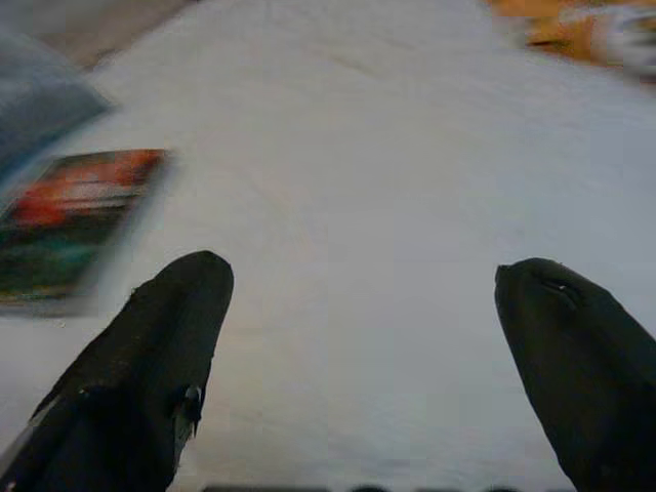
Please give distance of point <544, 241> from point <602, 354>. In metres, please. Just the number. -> 0.301
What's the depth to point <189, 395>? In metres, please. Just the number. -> 0.074
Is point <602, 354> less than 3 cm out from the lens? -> No.
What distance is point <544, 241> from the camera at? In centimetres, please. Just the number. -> 33.8
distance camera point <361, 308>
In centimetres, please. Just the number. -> 29.9
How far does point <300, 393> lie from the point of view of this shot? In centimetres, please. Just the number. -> 26.5
